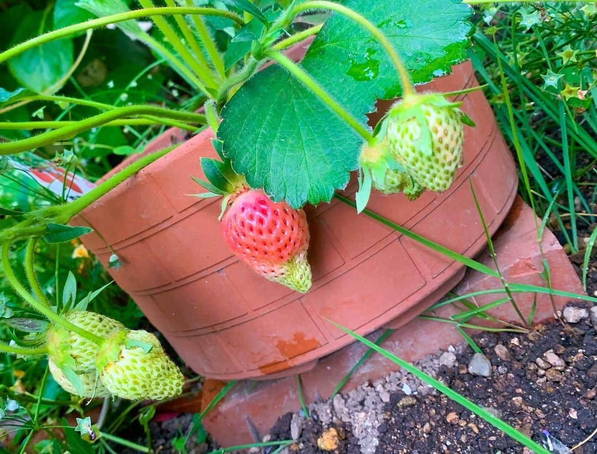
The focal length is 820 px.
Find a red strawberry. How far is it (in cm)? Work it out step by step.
Pixel: (269, 238)
Opposite edges: (234, 198), (310, 287)
Span in pixels = √((310 − 234)² + (287 − 198)²) = 117 px
Physical span ≈ 4.4 cm
Distance from the camera = focal length × physical span / span in pixels = 820 × 4.4 / 117 = 30.8 cm
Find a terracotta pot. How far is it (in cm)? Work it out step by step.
Pixel: (339, 257)
Opposite edges: (121, 287), (506, 212)
Span in pixels = √((506 − 121)² + (287 − 212)²) = 392 px
Physical span ≈ 16.6 cm
Distance from the camera = focal length × physical span / span in pixels = 820 × 16.6 / 392 = 34.7 cm
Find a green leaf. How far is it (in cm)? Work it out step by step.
Pixel: (287, 139)
Opposite edges: (234, 95), (342, 187)
Span in pixels = √((342 − 234)² + (187 − 95)²) = 142 px
Physical span ≈ 5.2 cm
Distance from the camera = focal length × physical span / span in pixels = 820 × 5.2 / 142 = 30.0 cm
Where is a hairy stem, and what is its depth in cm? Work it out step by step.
Pixel: (110, 184)
Opposite edges: (62, 215), (174, 147)
Span in pixels = √((174 − 62)² + (215 − 147)²) = 131 px
Physical span ≈ 5.3 cm
Distance from the camera = focal length × physical span / span in pixels = 820 × 5.3 / 131 = 33.2 cm
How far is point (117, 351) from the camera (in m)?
0.295
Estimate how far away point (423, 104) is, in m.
0.255
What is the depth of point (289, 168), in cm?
29.8
